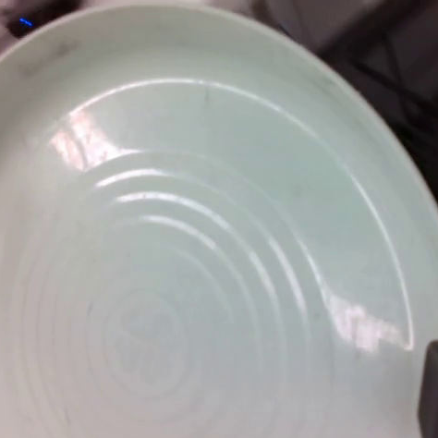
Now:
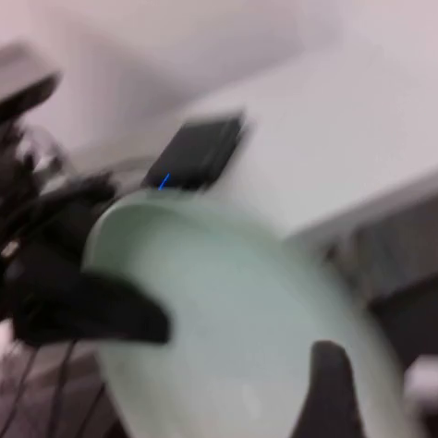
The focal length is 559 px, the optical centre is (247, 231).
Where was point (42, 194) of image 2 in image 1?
moved
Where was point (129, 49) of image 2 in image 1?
out of view
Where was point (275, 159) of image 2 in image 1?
out of view
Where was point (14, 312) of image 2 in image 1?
moved
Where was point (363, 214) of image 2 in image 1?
out of view
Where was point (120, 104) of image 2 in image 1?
out of view
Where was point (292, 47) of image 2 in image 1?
out of view
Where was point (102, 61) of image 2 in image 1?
out of view
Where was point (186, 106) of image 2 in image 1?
out of view
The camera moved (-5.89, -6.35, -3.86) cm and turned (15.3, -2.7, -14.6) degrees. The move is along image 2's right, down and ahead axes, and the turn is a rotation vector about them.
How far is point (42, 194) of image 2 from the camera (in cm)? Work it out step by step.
In image 1: it moved, so can't triangulate
Depth ≈ 30.3 cm
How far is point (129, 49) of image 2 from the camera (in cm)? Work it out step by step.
In image 1: out of view, so can't triangulate
Depth ≈ 116.5 cm
